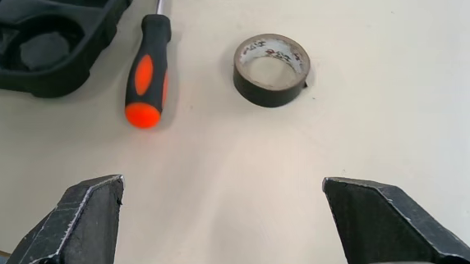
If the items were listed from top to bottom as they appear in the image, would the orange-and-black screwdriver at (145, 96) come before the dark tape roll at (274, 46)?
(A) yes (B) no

(B)

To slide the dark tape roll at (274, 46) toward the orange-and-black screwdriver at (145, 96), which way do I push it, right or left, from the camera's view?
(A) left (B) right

(A)

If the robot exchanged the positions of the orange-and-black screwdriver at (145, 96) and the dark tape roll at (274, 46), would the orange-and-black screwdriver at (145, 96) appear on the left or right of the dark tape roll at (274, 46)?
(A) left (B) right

(B)

